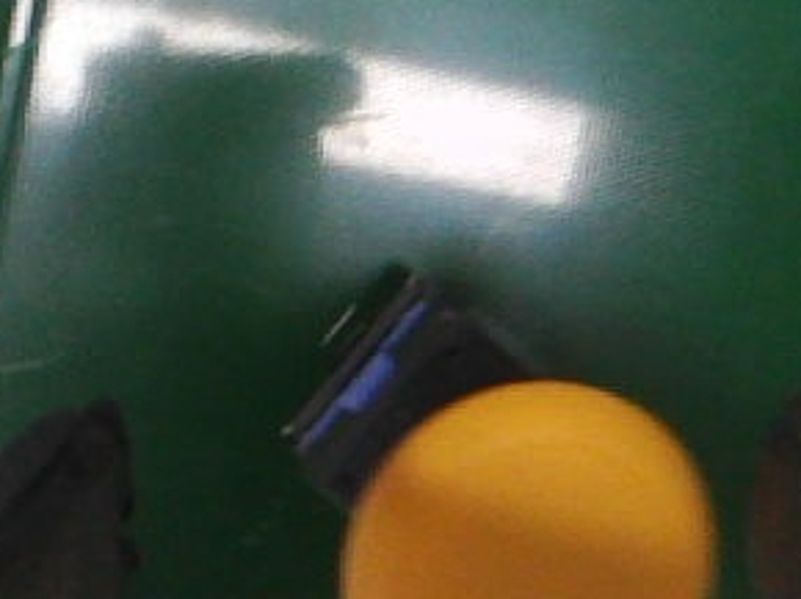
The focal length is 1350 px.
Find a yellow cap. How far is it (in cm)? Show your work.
Position in the image: (528, 570)
Opposite edges: (343, 563), (713, 563)
Size in the image = 713 − 343 = 370 px
Physical size ≈ 4.2 cm
Distance from the camera = focal length × physical size / size in the image = 1350 × 4.2 / 370 = 15.3 cm
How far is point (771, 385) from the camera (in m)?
0.217
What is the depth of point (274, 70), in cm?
20.2
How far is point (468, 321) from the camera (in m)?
0.192
